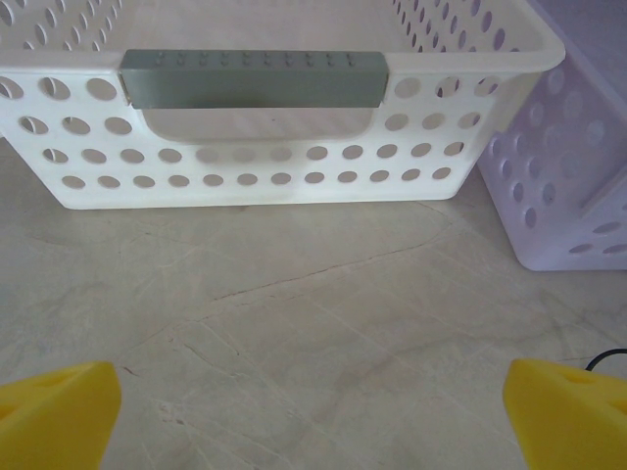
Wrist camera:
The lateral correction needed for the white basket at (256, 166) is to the left.
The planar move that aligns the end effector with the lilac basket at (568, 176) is 8.8 cm right and 3.4 cm up.
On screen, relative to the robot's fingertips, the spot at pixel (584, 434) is lower.
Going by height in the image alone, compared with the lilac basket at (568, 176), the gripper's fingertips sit lower.
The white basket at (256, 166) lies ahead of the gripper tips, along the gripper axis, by 9.0 cm.
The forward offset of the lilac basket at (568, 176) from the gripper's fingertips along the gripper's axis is 5.7 cm.
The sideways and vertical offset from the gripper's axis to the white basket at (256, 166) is 2.2 cm left and 2.8 cm up.
